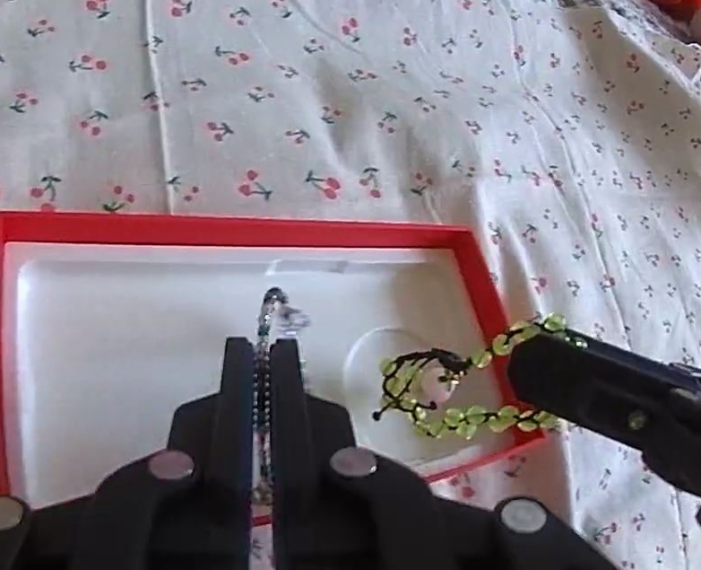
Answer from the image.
<question>Let me know the depth of pixel (144, 517). Measure in cm. Digits only.</question>
<answer>6.9</answer>
<question>depth from camera for pixel (350, 518)
Measure in cm. Digits only.</question>
<answer>7.7</answer>
<question>i need the depth for pixel (168, 21)
Measure in cm. Digits only.</question>
<answer>25.2</answer>
